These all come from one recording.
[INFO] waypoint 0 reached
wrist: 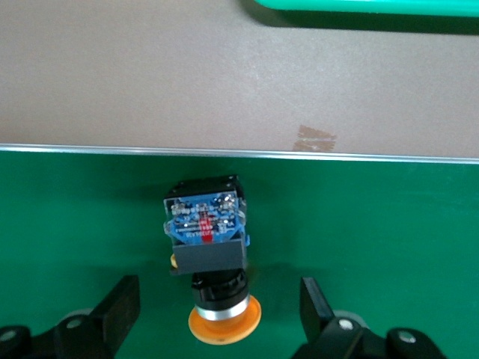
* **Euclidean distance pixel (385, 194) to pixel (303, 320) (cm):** 7.9
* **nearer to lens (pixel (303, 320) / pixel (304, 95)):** pixel (303, 320)
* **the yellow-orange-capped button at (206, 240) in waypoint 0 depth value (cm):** 13.2
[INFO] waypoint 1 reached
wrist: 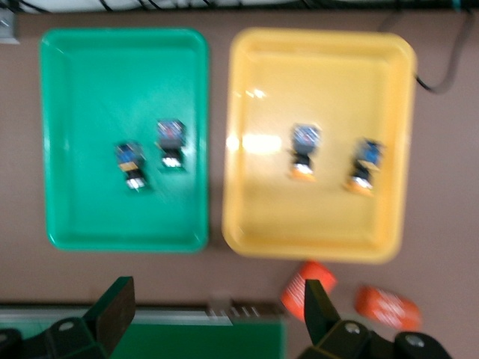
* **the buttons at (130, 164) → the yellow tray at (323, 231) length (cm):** 31.2
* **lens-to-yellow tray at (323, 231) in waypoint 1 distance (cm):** 46.1
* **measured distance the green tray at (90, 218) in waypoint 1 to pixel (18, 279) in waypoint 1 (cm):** 16.5
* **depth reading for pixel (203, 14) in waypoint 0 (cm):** 20.0
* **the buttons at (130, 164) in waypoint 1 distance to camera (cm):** 42.4
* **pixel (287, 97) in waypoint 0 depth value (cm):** 21.3
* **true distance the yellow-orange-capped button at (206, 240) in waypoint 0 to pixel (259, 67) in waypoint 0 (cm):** 13.5
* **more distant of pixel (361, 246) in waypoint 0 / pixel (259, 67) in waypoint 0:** pixel (259, 67) in waypoint 0
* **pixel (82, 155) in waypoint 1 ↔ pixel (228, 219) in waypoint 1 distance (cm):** 25.6
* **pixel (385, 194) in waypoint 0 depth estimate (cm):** 15.6
